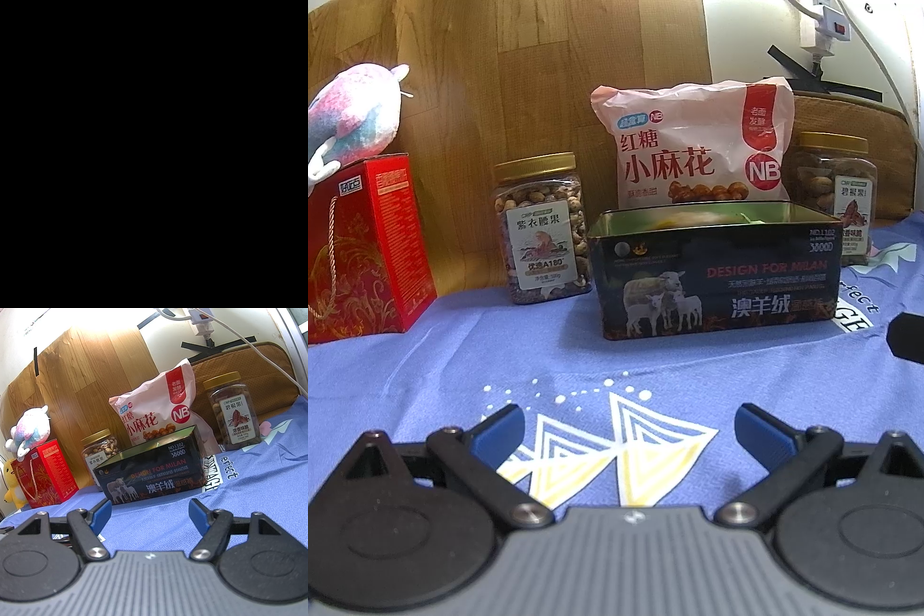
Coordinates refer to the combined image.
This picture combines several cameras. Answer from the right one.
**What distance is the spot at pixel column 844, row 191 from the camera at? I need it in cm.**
In camera coordinates, the spot at pixel column 844, row 191 has a depth of 32.6 centimeters.

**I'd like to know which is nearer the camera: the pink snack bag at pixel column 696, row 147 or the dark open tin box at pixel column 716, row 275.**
Of the dark open tin box at pixel column 716, row 275 and the pink snack bag at pixel column 696, row 147, the one nearer the lens is the dark open tin box.

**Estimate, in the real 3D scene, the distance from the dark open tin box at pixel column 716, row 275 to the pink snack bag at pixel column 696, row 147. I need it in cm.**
The Euclidean distance from the dark open tin box at pixel column 716, row 275 to the pink snack bag at pixel column 696, row 147 measures 16.9 centimeters.

